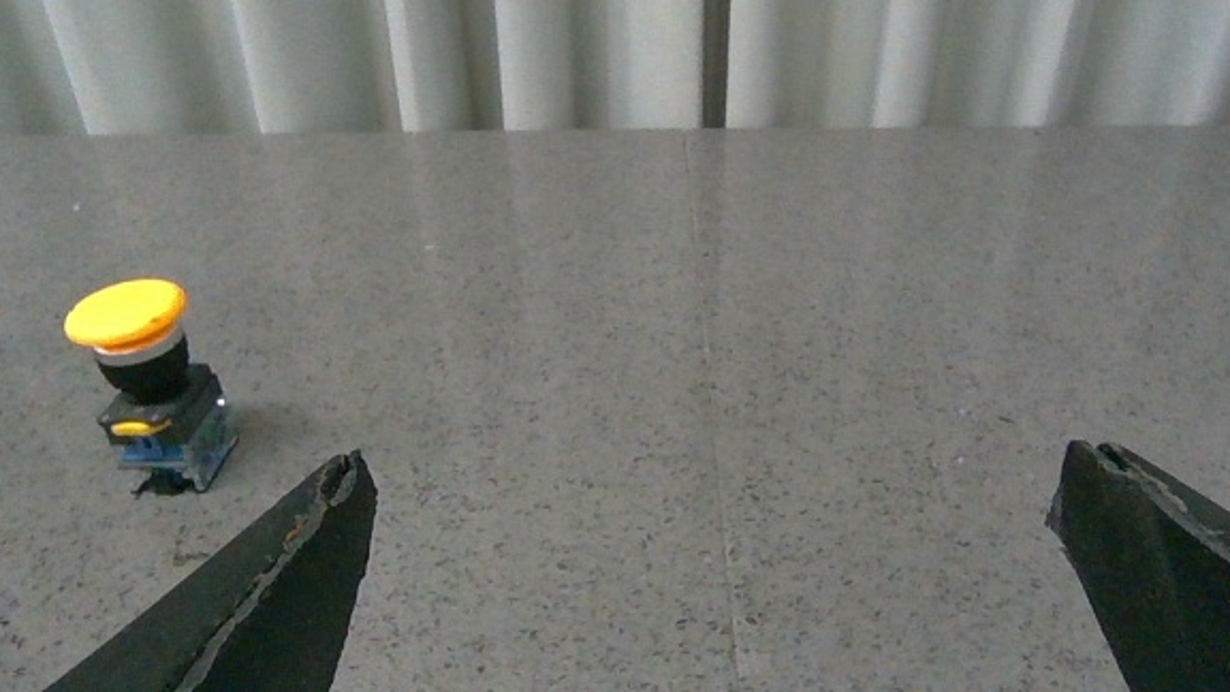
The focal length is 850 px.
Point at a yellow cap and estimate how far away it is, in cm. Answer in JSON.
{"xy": [131, 315], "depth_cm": 29.2}
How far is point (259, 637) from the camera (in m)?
0.07
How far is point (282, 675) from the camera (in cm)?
7.9
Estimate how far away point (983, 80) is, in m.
0.67
